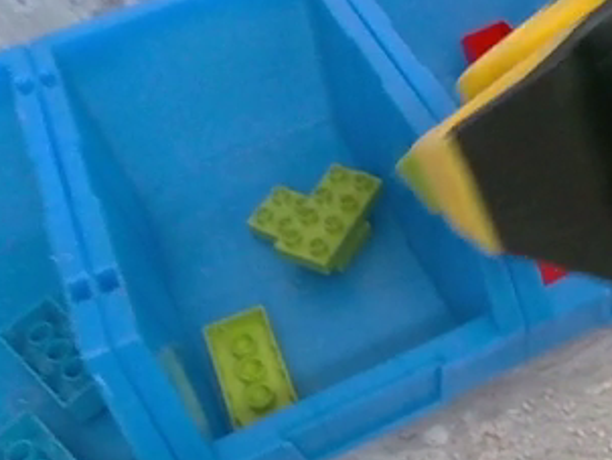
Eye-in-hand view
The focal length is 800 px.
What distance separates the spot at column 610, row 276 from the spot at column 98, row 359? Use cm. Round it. 19
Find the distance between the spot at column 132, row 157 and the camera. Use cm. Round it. 48
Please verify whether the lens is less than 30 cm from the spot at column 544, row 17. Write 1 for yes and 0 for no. 1
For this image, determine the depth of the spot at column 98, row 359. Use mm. 300
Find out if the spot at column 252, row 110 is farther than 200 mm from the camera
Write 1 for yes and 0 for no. 1
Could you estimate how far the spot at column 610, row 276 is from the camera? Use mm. 184
